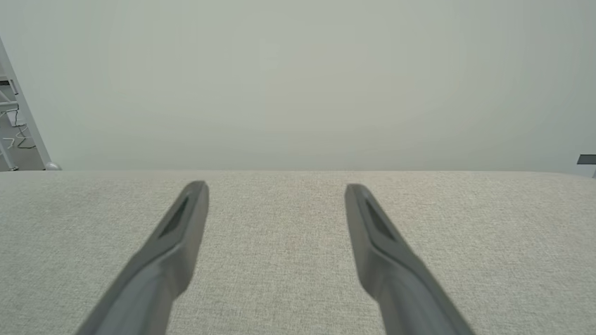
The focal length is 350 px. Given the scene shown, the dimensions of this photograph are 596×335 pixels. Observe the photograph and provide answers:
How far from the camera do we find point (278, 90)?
64.9cm

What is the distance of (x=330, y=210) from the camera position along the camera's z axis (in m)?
0.390

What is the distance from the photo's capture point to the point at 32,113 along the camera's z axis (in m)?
0.750

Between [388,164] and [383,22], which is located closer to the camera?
[383,22]

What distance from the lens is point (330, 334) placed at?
0.256 m

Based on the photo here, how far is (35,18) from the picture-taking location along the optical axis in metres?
0.633

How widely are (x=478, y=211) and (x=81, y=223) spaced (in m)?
0.440

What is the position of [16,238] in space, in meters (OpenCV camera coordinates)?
(-0.310, 0.080, 0.352)

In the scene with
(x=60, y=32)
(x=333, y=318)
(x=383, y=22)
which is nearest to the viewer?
(x=333, y=318)

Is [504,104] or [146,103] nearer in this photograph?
[504,104]

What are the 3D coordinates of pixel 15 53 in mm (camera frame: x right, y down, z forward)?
(-608, -246, 677)

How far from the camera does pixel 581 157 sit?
2.136ft

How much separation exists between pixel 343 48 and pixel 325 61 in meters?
0.037

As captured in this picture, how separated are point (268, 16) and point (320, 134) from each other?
23.6 centimetres

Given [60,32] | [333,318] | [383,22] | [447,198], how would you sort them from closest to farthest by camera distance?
[333,318] < [447,198] < [383,22] < [60,32]

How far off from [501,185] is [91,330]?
1.576 feet

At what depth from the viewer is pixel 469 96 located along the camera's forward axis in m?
0.618

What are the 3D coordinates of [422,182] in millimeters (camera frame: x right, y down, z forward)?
(157, 19, 455)

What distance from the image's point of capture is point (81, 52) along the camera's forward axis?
657 millimetres

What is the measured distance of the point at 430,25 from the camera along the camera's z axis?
0.568 m

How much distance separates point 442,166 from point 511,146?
118mm

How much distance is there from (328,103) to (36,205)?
19.19 inches

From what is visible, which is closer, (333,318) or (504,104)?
(333,318)
